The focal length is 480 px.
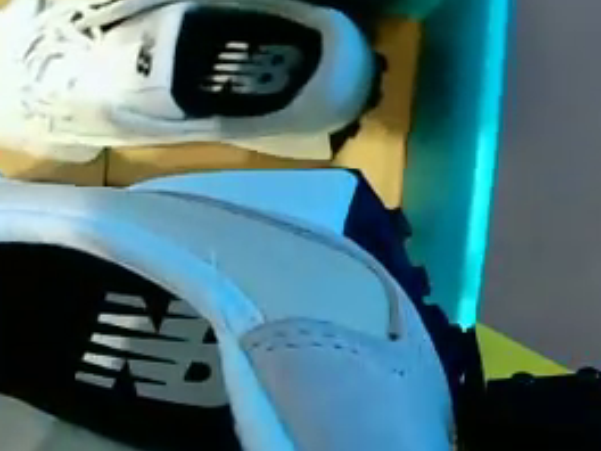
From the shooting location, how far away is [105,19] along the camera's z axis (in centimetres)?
21.3

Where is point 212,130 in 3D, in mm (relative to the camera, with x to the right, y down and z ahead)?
(-43, -43, 225)

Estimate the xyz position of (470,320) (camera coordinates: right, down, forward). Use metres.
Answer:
(0.069, 0.042, 0.193)

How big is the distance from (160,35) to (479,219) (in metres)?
0.162

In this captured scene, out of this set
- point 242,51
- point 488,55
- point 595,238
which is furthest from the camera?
point 595,238

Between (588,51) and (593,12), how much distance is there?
0.110 ft

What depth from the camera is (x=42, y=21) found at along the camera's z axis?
22.6 centimetres

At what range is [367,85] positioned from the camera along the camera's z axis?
0.217 metres

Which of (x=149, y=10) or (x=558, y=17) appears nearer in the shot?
(x=149, y=10)

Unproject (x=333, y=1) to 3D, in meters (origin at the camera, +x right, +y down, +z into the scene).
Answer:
(0.017, -0.148, 0.296)

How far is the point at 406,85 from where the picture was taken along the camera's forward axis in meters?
0.306

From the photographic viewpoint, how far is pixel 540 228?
1.077ft

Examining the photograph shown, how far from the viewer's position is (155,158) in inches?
12.70

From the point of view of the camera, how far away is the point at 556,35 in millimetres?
300

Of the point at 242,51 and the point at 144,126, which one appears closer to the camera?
the point at 144,126

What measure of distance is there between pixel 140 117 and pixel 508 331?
0.979 ft

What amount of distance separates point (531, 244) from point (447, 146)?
0.158m

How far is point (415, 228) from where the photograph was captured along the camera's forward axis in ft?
0.906

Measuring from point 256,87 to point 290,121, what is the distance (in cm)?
6.0

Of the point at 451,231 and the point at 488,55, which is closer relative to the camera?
the point at 488,55

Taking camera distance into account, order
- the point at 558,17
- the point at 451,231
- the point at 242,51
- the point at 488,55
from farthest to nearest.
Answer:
the point at 558,17
the point at 242,51
the point at 451,231
the point at 488,55

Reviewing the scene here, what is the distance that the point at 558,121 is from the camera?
312 mm

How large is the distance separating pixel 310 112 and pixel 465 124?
69 millimetres
